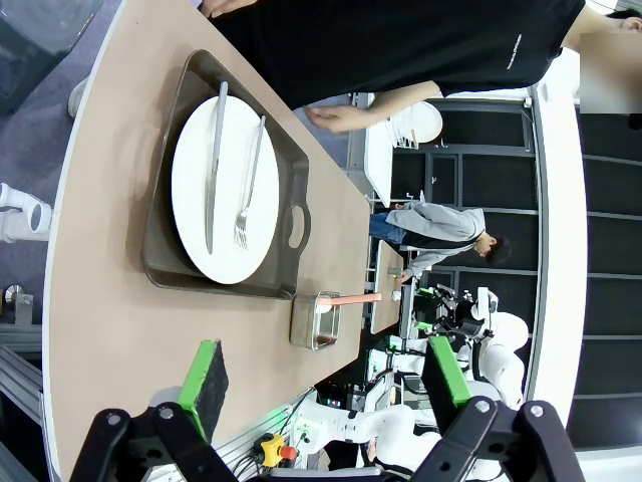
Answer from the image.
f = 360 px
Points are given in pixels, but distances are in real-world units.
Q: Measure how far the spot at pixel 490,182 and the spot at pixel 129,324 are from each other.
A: 4.536m
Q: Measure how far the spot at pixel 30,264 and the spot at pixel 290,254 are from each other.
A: 0.886m
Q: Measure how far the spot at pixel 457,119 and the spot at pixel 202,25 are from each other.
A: 4.628m
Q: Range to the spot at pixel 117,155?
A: 0.318m
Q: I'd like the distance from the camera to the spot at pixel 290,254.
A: 0.689m
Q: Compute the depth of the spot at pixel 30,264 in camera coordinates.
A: 0.895m
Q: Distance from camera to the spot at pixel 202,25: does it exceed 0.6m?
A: no
